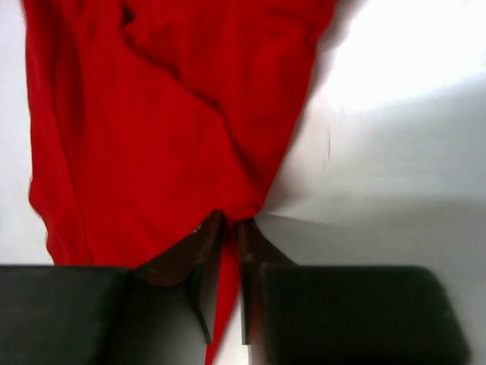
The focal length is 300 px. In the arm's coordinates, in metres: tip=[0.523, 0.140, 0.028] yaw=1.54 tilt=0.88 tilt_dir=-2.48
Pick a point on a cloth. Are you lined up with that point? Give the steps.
Cloth: at (136, 137)
Spot straight below the gripper: (232, 219)
Error right in the picture ≈ -0.074 m
Error up in the picture ≈ 0.037 m
Picture right, in the arm's axes = (cos(yaw), sin(yaw)) = (cos(1.54), sin(1.54)) = (0.031, 1.000)
Picture up, in the arm's axes = (-sin(yaw), cos(yaw)) = (-1.000, 0.031)
Move = error right × picture right + error up × picture up = -0.074 × (0.031, 1.000) + 0.037 × (-1.000, 0.031) = (-0.039, -0.073) m
Target = tip + move = (0.523, 0.140) + (-0.039, -0.073) = (0.484, 0.067) m
Distance to move = √((-0.039)² + (-0.073)²) = 0.083 m
Lined up (within 0.02 m)? 0.083 ≥ 0.02, so no
